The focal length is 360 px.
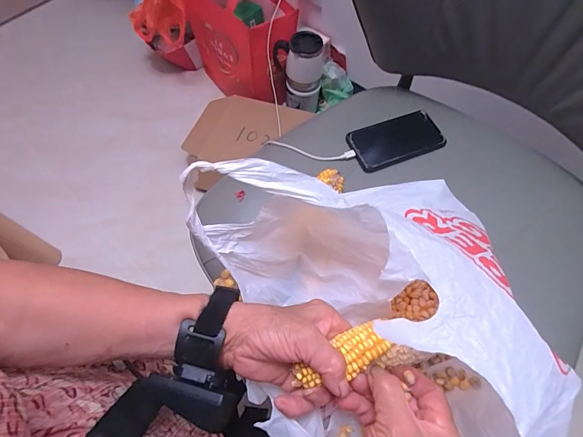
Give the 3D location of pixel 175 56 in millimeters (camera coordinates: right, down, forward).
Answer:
(-384, -539, 1183)

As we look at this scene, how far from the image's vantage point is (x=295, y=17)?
3.085ft

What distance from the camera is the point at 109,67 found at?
1.260 metres

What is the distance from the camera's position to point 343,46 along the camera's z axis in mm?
985

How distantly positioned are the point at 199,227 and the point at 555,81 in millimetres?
471

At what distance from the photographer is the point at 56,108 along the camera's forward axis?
1215mm

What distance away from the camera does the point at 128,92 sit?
51.14 inches

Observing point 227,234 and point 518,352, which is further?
point 227,234

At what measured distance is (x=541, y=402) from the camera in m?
0.205

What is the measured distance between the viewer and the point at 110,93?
129.4 cm

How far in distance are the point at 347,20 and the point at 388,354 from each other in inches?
35.66

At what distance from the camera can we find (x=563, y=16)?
1.321 ft

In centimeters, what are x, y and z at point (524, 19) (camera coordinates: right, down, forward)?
(28.4, -24.3, 43.3)

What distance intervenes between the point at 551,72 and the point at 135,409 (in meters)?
0.580

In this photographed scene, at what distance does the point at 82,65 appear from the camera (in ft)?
4.168

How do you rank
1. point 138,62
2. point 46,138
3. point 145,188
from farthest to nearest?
point 138,62, point 46,138, point 145,188

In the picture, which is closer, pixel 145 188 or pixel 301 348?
pixel 301 348

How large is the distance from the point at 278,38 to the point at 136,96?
0.646 metres

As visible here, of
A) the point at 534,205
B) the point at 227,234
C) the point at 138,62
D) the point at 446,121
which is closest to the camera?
the point at 227,234

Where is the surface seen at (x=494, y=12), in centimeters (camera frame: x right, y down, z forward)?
(25.4, -25.9, 44.6)

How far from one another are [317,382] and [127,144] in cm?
110.4

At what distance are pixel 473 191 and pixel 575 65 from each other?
18.1 cm
